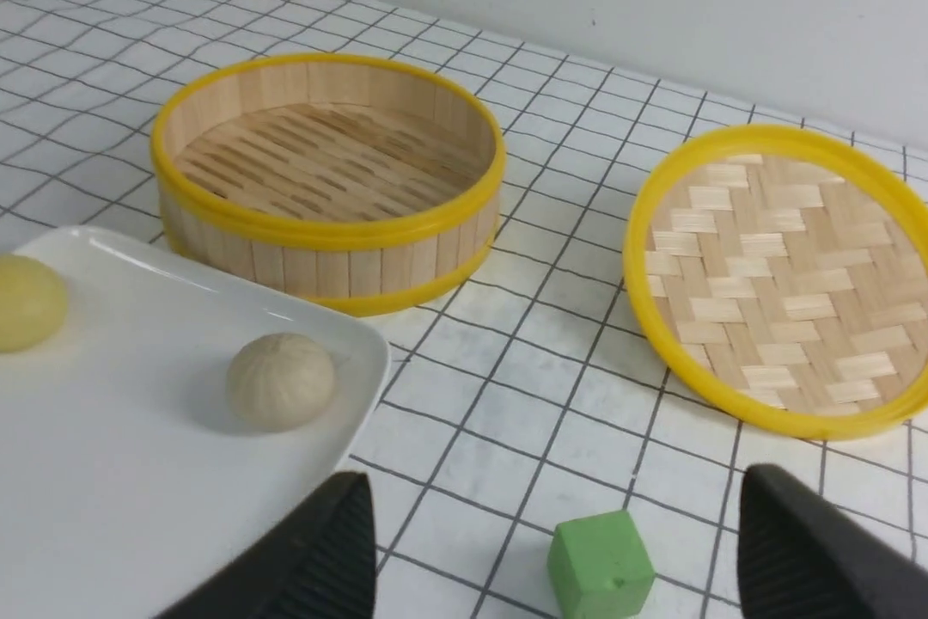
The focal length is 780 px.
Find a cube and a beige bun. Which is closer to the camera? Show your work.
Cube: pixel (599, 562), depth ≈ 33.3 cm
Beige bun: pixel (280, 381), depth ≈ 38.1 cm
Comparison: 33.3 < 38.1
Answer: cube
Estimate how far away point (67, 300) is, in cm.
42.9
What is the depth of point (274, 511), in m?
0.366
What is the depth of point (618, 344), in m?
0.490
